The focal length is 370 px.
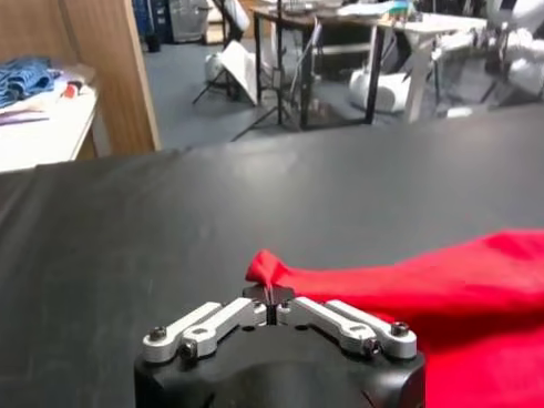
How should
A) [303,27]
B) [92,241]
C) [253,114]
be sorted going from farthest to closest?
1. [253,114]
2. [303,27]
3. [92,241]

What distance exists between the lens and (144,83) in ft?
2.99

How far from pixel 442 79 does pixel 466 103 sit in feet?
1.46

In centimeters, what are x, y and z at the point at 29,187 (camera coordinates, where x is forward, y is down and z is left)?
(47.7, -2.2, 33.1)

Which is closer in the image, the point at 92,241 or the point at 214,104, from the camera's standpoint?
the point at 92,241

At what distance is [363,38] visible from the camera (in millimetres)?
3583

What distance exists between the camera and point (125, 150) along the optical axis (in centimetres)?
106.7

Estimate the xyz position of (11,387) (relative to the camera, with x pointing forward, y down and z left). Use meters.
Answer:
(0.245, 0.129, 0.184)

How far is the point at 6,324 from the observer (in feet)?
0.95

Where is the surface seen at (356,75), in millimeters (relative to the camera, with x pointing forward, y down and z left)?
(3010, -1043, -683)

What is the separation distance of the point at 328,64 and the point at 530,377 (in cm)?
390.7

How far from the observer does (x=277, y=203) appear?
1.460 ft

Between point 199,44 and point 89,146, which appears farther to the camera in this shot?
point 199,44

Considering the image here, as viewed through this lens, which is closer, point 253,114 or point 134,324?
point 134,324

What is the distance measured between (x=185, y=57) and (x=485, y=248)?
16.309 ft

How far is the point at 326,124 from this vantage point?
2.71 m

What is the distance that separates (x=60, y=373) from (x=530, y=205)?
1.669ft

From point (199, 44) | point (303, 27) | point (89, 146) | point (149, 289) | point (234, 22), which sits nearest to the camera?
point (149, 289)

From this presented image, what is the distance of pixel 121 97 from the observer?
98.2 cm

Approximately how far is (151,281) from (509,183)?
456 millimetres

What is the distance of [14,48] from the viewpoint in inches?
42.37

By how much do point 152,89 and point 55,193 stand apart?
347.9cm

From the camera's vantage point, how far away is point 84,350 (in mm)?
271
